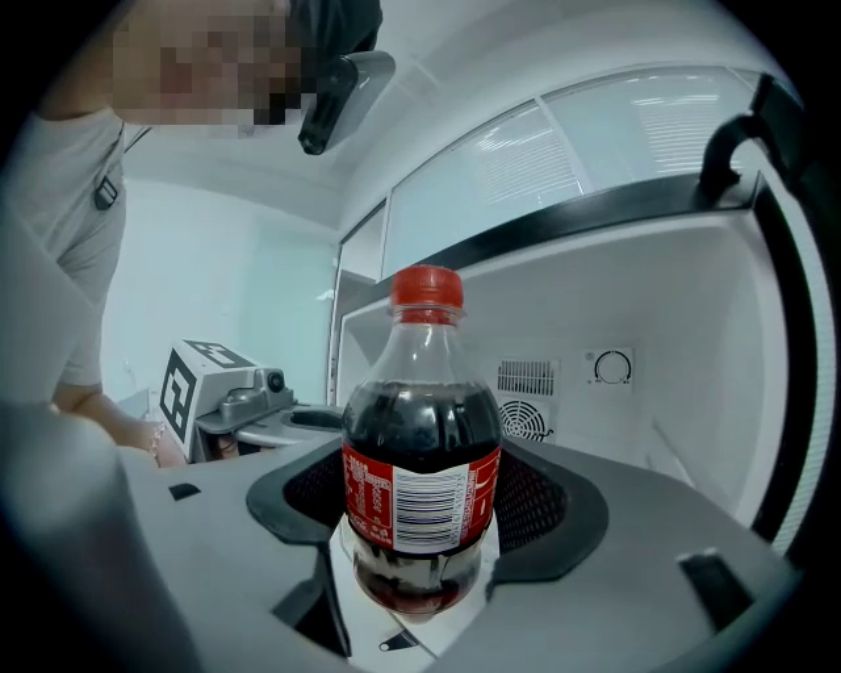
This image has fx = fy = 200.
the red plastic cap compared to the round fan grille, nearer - The red plastic cap
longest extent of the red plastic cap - 0.032 meters
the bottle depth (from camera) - 0.066 meters
